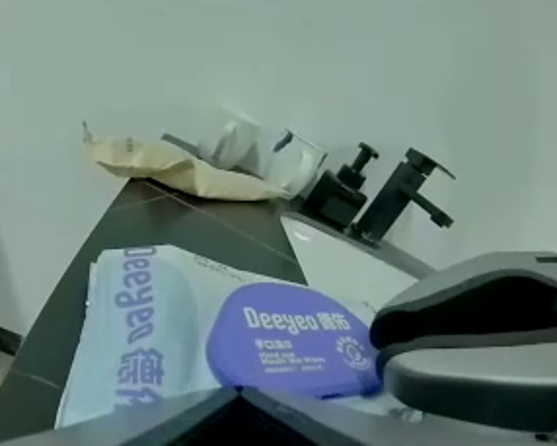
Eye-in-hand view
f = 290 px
The distance from the camera to the pack at column 133, row 328 comes out to 10.0cm.
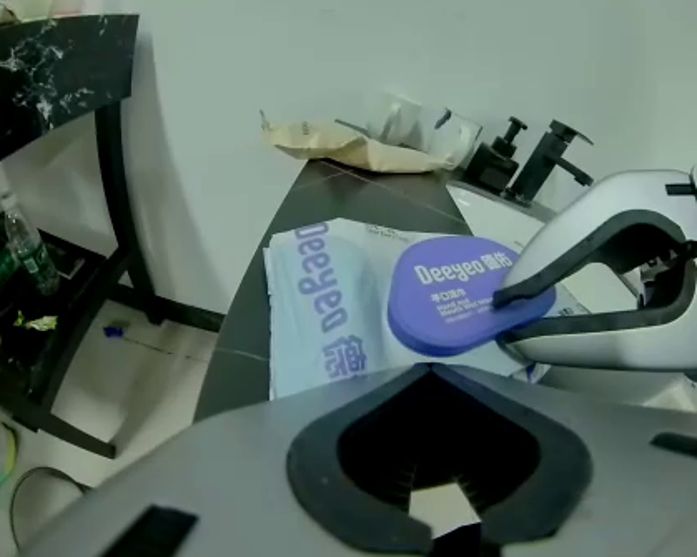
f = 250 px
The distance from the camera to the round purple lid at column 451, row 295 comes out to 12.4cm.
